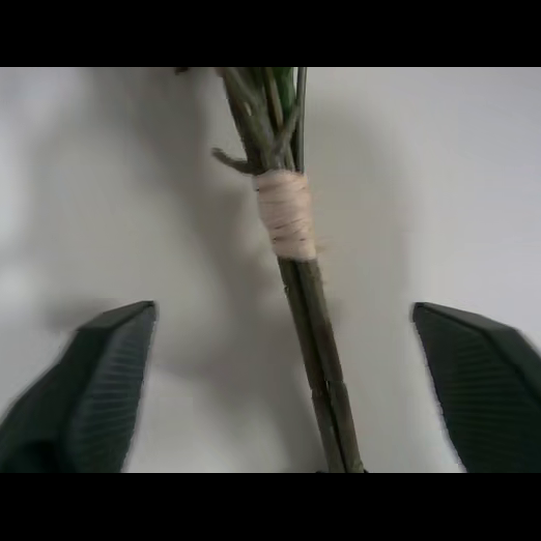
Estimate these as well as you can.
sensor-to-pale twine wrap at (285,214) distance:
11 cm
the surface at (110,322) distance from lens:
8 cm
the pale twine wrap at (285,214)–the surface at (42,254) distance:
8 cm
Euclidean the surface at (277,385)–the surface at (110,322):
6 cm
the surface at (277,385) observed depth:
12 cm
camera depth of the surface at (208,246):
12 cm
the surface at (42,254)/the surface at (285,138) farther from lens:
The surface at (42,254)
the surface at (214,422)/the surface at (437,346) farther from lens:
The surface at (214,422)
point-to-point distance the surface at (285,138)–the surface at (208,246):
4 cm
